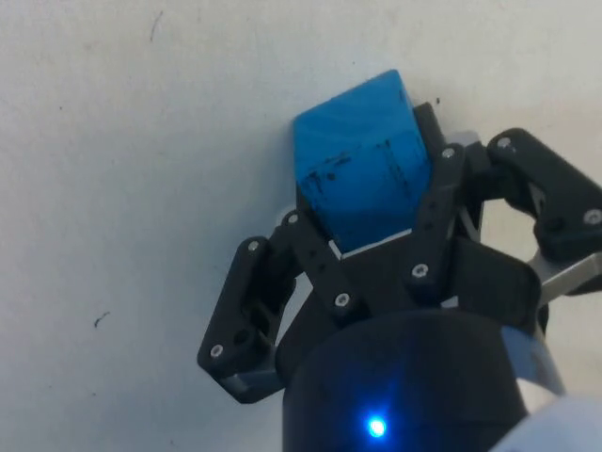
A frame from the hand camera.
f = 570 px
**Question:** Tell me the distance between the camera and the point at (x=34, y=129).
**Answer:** 256 millimeters

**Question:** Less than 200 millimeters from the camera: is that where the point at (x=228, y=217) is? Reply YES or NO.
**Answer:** NO

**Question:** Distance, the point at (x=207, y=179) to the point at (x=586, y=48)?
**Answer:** 176 millimeters

